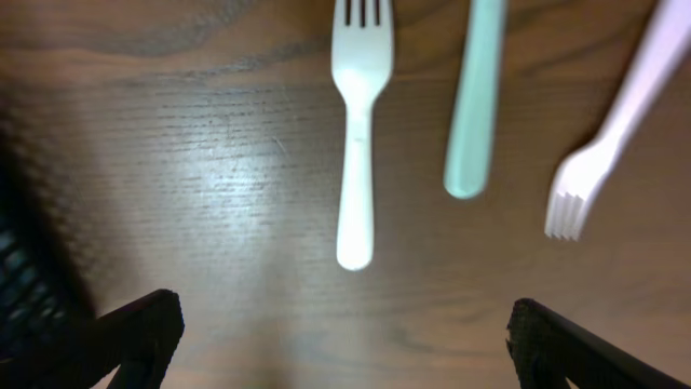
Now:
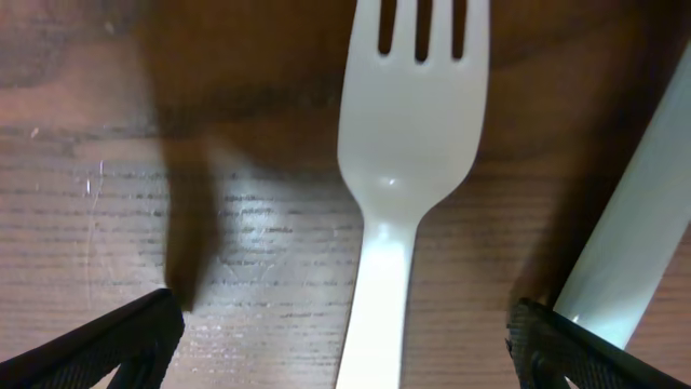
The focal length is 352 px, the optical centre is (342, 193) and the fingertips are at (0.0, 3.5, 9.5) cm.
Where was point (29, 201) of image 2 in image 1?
[179, 111]
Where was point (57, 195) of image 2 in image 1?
[192, 106]
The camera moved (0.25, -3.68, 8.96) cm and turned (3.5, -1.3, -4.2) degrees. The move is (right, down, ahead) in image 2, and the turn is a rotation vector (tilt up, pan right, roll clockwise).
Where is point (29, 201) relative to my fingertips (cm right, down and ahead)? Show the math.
Match in image 1: (179, 111)
Lens distortion: small
With the camera's turn undone = (179, 111) rotated by (-3.5, 1.3, 4.2) degrees = (196, 123)
Disparity in x = 196 - 29 = 167 px
Pixels from centre = 196 - 342 = -146 px
Depth = (focal length · move right - pixels from centre · move ahead) / disparity = (352 · 0.25 - (-146) · 8.96) / 167 = (88 - (-1308.16)) / 167 = 1396.16 / 167 = 8.4 cm
Right of the camera = (x - centre x) · depth / focal length = (29 - 342) · 8.4 / 352 = -7.5 cm
Down from the camera = (y - centre y) · depth / focal length = (201 - 193) · 8.4 / 352 = 0.2 cm
From the fingertips = (right, down, depth) - fingertips = (-7.5, 0.2, 8.4) - (0.0, 3.5, 9.5) = (-7.5, -3.3, -1.1) cm
If I closed now, would that point be between the fingertips? no
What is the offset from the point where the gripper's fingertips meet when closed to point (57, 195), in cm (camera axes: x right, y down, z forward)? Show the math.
Match in image 1: (192, 106)
Lens distortion: small
With the camera's turn undone = (192, 106) rotated by (-3.5, 1.3, 4.2) degrees = (209, 119)
Disparity in x = 209 - 57 = 152 px
Pixels from centre = 209 - 342 = -133 px
Depth = (focal length · move right - pixels from centre · move ahead) / disparity = (352 · 0.25 - (-133) · 8.96) / 152 = (88 - (-1191.68)) / 152 = 1279.68 / 152 = 8.4 cm
Right of the camera = (x - centre x) · depth / focal length = (57 - 342) · 8.4 / 352 = -6.8 cm
Down from the camera = (y - centre y) · depth / focal length = (195 - 193) · 8.4 / 352 = 0.0 cm
From the fingertips = (right, down, depth) - fingertips = (-6.8, 0.0, 8.4) - (0.0, 3.5, 9.5) = (-6.8, -3.5, -1.1) cm
If I closed now, would that point be between the fingertips? no
